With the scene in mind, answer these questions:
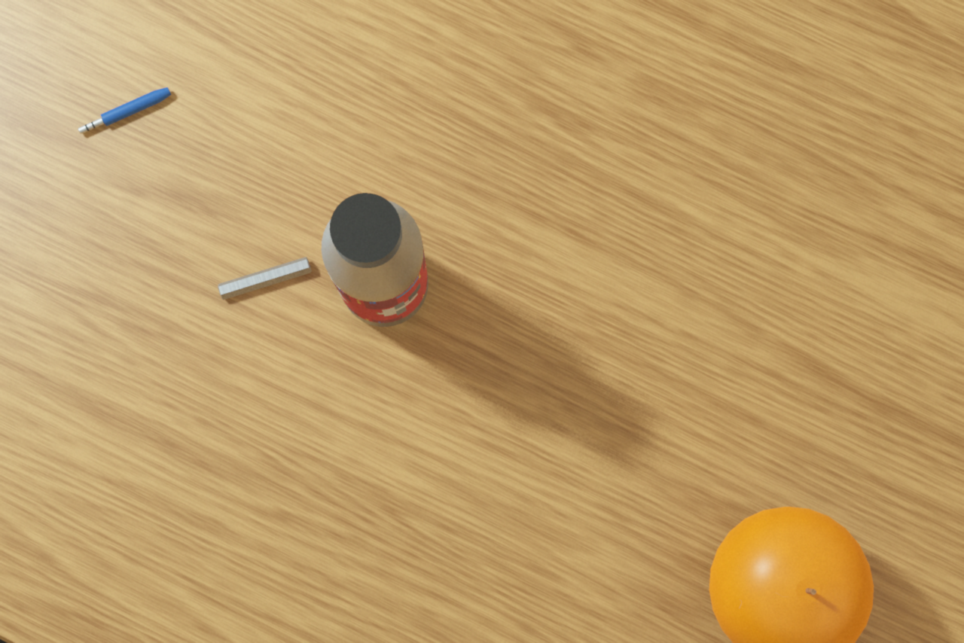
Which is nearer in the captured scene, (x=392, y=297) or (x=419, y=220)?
(x=392, y=297)

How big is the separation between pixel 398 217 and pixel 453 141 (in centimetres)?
15.8

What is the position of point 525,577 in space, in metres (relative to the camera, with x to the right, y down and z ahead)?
(0.022, 0.129, 0.717)

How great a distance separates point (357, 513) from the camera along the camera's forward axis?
0.721 metres

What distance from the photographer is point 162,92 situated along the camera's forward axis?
0.744 metres

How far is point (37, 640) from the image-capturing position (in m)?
0.710

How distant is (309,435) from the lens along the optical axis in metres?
0.726

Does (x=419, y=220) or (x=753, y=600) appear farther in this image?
(x=419, y=220)

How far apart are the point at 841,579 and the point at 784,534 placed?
0.032 metres

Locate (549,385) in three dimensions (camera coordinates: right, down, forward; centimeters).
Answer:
(3.5, 3.3, 73.1)

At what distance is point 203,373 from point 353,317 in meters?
0.082

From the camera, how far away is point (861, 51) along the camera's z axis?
75.8 centimetres

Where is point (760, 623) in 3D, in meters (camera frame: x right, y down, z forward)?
(0.127, 0.138, 0.653)

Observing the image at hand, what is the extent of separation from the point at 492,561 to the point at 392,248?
0.198 metres

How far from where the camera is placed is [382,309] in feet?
2.213

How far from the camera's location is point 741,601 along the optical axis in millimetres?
658

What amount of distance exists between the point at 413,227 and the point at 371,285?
0.108ft

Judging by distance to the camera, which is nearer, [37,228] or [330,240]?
[330,240]

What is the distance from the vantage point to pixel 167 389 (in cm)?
72.9

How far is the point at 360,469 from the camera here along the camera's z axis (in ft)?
2.375

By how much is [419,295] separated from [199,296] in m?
0.120
